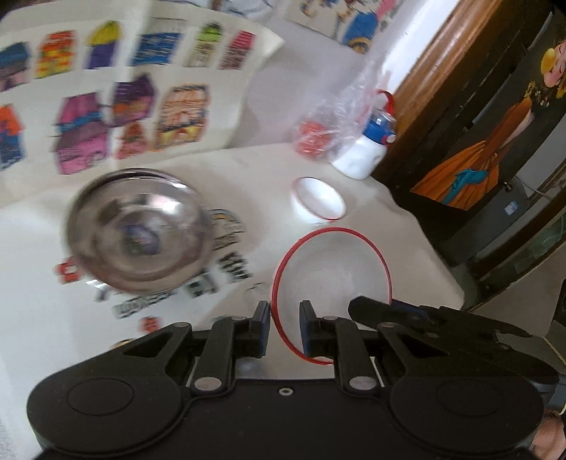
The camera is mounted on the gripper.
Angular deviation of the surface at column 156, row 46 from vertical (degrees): 0
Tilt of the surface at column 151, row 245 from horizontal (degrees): 3
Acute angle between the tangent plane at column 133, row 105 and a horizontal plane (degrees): 88
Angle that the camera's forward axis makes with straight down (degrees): 46
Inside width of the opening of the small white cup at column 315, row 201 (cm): 8
